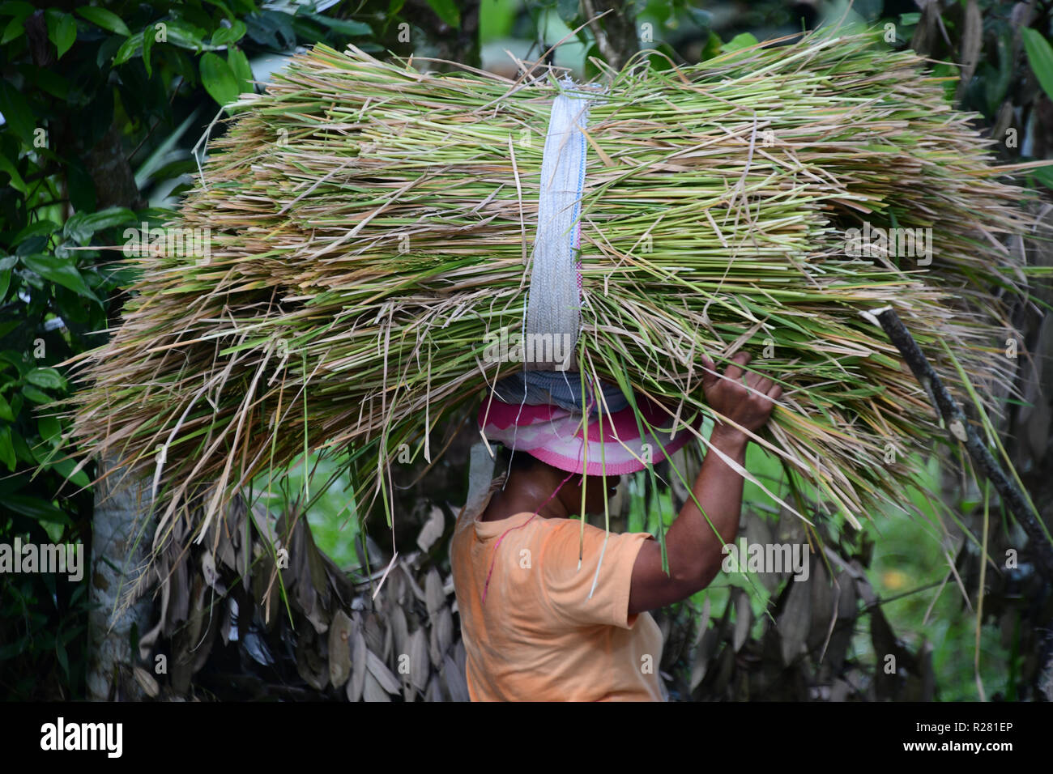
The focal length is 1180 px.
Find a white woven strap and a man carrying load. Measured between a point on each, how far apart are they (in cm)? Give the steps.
White woven strap: pixel (557, 238), depth: about 150.9 cm
Man carrying load: pixel (558, 561), depth: about 159.4 cm
Difference across the image: about 42.5 cm
Depth difference = 159.4 - 150.9 = 8.5 cm
Distance = sqrt(difference across the image^2 + depth difference^2) = sqrt(42.5^2 + 8.5^2) = 43.3 cm
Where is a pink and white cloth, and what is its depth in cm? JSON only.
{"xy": [582, 435], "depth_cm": 164.8}
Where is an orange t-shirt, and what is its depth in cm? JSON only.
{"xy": [551, 612], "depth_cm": 161.2}
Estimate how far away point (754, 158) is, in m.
1.512
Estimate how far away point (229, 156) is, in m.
1.704
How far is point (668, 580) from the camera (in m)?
1.539
